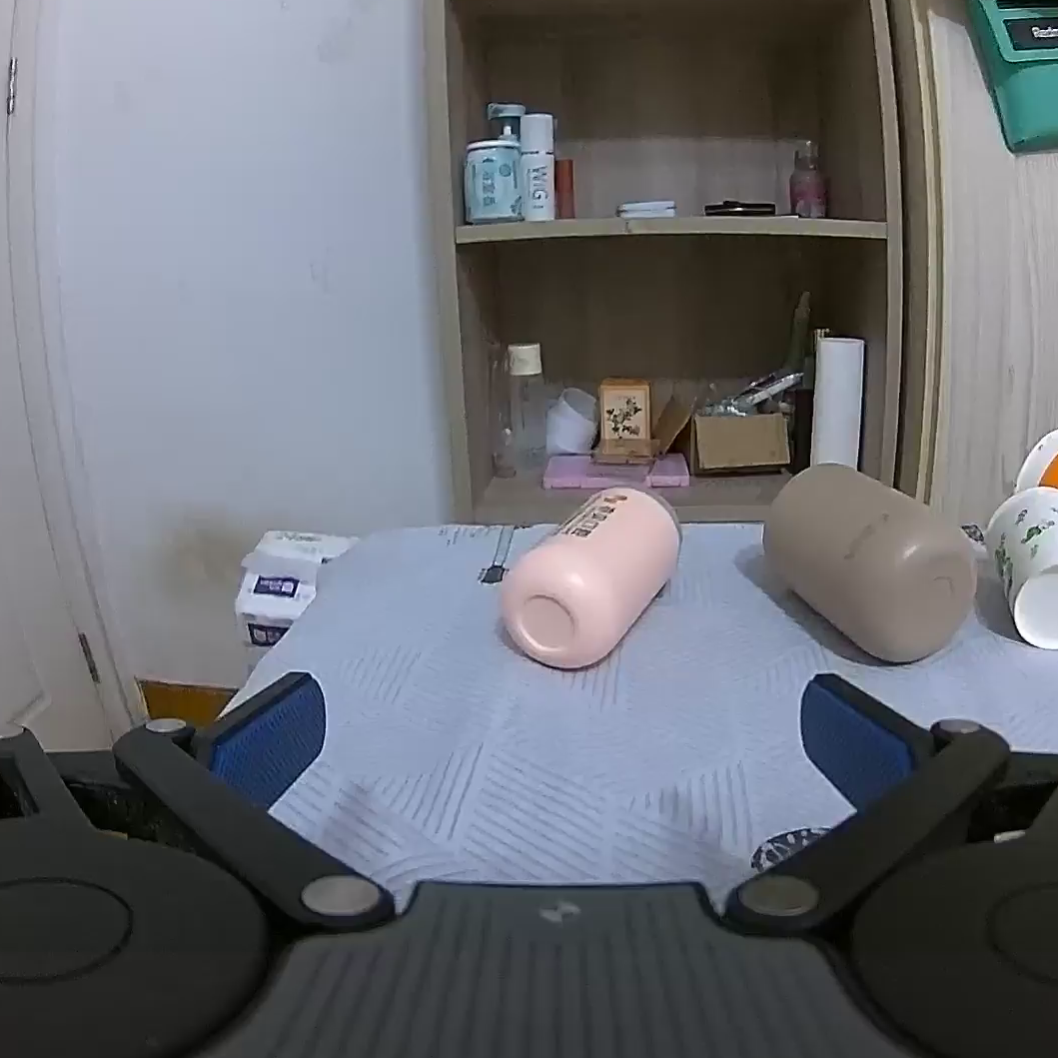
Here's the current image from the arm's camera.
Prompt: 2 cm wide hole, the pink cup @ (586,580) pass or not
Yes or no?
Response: No

